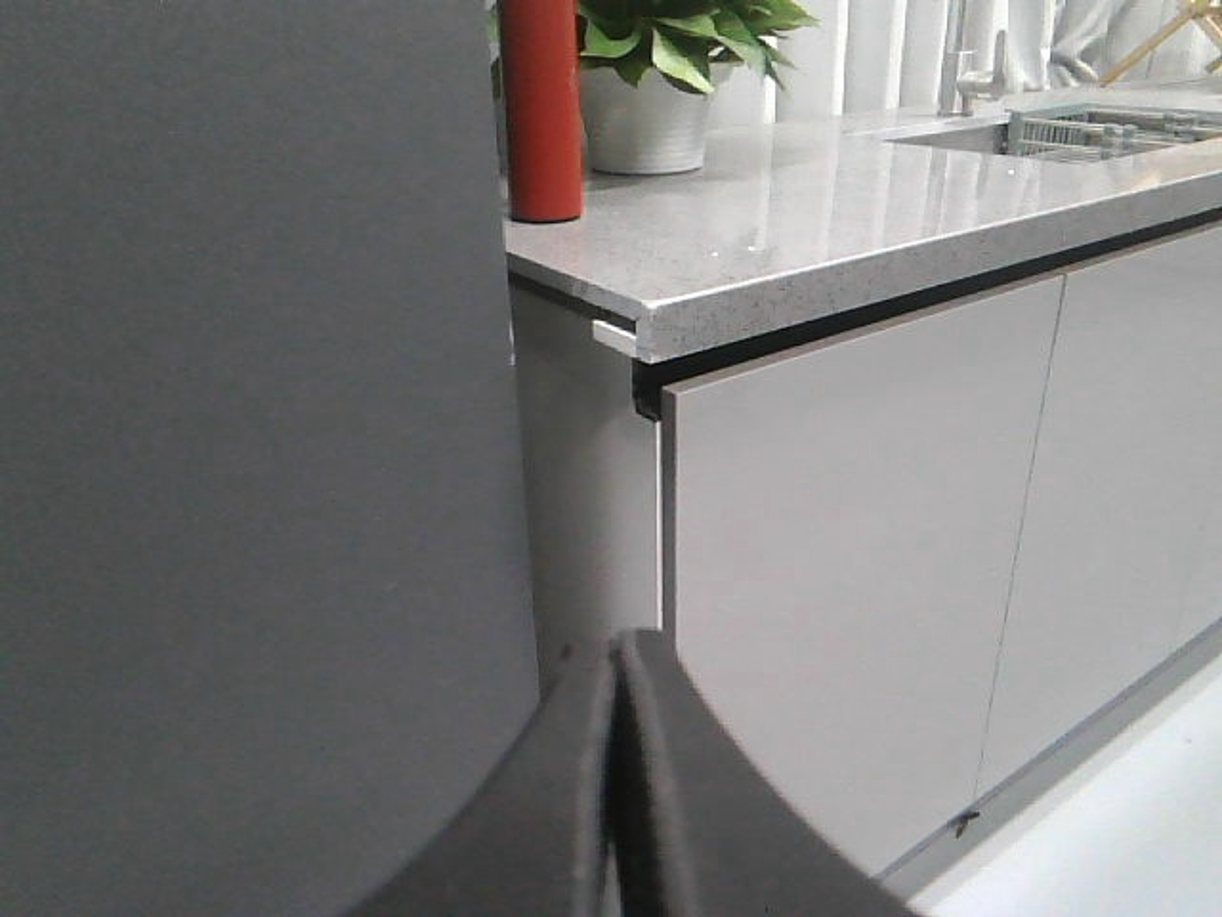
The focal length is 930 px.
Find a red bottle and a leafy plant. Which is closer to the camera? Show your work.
Red bottle: pixel (537, 27), depth ≈ 79.6 cm
Leafy plant: pixel (634, 37), depth ≈ 96.7 cm
Compare the depths: 79.6 < 96.7
Answer: red bottle
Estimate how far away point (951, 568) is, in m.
1.021
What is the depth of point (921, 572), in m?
0.983
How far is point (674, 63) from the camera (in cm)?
95.0
